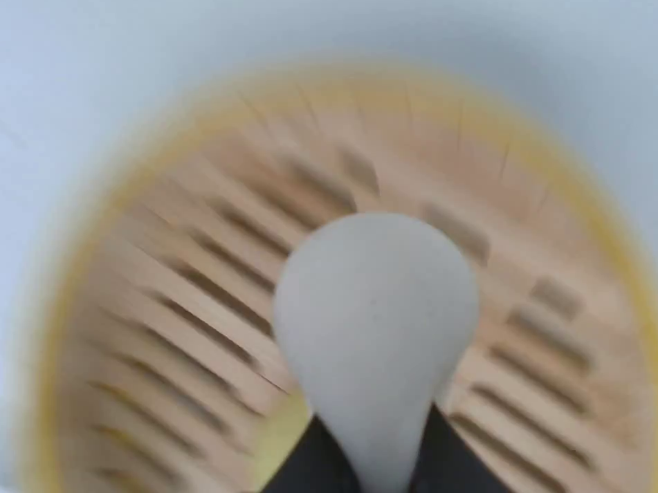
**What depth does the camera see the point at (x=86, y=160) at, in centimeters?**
I'd say 34 centimeters.

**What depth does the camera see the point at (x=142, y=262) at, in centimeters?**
I'd say 28 centimeters.

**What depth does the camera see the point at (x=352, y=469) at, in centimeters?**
I'd say 8 centimeters.

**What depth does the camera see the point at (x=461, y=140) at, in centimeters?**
I'd say 26 centimeters.

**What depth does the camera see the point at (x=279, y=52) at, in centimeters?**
I'd say 33 centimeters.

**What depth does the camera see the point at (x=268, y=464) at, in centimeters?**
I'd say 27 centimeters.

